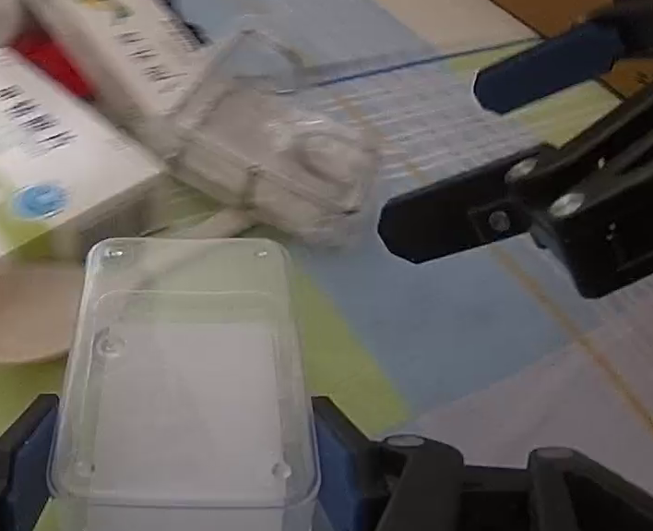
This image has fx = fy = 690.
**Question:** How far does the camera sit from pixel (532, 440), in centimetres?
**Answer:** approximately 19.3 cm

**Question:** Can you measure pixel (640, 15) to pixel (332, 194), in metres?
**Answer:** approximately 0.118 m

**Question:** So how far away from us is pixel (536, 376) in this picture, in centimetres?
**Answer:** approximately 21.0 cm

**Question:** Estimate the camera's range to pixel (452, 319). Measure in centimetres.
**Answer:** approximately 22.5 cm

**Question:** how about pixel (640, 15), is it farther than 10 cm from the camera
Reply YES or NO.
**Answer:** YES

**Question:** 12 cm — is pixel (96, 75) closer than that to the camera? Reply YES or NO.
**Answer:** NO

